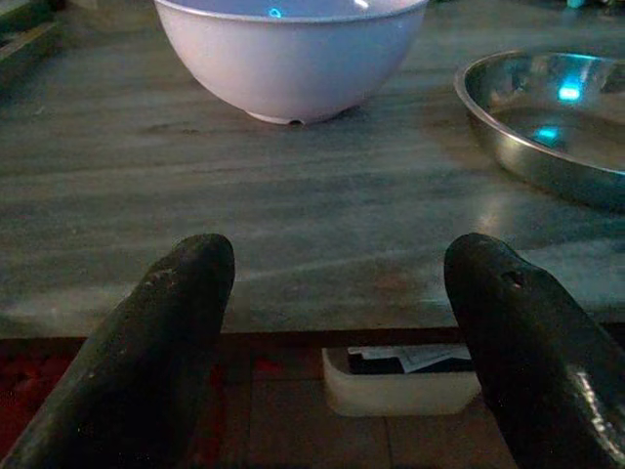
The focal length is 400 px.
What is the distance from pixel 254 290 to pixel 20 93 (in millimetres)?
225

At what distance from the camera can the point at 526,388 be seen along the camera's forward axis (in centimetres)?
6.5

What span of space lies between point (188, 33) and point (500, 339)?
17.8cm

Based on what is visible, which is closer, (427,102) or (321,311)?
(321,311)

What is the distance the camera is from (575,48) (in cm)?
35.3

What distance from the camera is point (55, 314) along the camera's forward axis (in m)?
0.13

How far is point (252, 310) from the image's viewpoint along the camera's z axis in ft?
0.45

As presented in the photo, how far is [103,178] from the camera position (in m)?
0.18

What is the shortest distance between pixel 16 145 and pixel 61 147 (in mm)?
23

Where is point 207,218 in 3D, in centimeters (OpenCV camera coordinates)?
(-4.7, -0.6, 16.8)

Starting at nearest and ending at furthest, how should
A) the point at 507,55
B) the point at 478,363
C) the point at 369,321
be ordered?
1. the point at 478,363
2. the point at 369,321
3. the point at 507,55

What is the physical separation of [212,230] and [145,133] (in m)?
0.09

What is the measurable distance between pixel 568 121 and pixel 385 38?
127mm

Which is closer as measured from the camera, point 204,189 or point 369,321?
point 369,321

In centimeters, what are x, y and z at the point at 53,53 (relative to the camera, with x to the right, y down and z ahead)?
(-20.3, -13.7, 29.9)

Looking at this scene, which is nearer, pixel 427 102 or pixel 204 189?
pixel 204 189

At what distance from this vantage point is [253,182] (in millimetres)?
186

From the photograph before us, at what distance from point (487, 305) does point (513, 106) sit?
203mm

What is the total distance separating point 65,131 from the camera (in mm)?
213

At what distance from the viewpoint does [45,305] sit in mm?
136

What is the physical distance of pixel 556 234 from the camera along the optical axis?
17.1cm

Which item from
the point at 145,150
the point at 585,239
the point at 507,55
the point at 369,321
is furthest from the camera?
the point at 507,55

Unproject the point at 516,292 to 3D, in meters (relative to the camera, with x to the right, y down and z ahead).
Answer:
(0.036, 0.011, 0.071)
